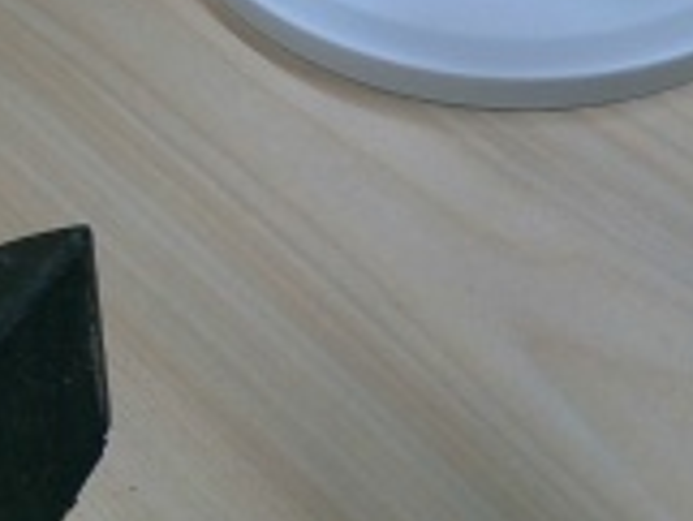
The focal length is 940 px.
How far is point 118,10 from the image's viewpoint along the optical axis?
9.61 inches

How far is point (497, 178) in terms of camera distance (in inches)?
8.46

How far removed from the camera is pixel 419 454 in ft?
0.633

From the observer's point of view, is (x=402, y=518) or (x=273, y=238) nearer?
(x=402, y=518)

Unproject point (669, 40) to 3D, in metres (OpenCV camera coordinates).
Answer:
(0.075, -0.051, 0.210)

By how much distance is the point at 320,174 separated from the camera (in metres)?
0.220

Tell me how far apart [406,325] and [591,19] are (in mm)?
85

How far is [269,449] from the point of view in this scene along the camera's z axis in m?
0.197

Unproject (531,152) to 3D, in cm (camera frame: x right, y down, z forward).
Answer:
(4.4, -2.5, 21.6)

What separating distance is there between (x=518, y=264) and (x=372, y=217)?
3.5cm

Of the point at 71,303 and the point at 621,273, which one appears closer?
the point at 71,303

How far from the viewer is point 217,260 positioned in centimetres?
21.4

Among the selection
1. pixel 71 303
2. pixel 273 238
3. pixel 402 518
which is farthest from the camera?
pixel 273 238

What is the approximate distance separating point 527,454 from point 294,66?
10.9 centimetres

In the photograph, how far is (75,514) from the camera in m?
0.195

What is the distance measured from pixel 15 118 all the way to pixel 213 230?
0.061 metres

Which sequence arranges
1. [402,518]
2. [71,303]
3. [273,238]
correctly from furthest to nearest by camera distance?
[273,238], [402,518], [71,303]

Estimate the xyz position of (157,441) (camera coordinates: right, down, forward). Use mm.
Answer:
(-39, 37, 200)

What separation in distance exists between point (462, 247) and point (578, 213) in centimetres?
2.8

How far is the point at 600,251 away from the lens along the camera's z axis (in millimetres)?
206

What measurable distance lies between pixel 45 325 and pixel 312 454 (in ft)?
0.387

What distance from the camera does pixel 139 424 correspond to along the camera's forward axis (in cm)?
20.2
